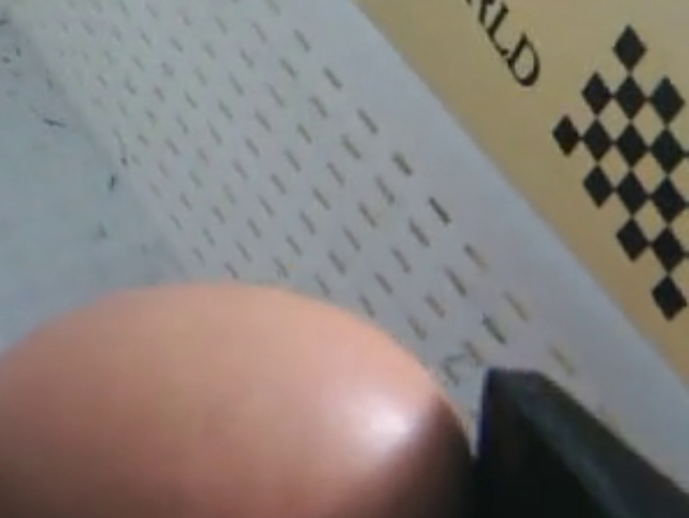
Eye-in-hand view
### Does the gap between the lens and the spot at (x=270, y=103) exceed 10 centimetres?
yes

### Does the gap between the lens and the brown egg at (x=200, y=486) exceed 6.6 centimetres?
yes

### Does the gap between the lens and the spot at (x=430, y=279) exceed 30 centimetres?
no

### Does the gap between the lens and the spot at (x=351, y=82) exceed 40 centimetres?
no

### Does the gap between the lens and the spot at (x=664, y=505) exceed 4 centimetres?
yes

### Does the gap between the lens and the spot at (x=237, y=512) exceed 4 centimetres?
yes

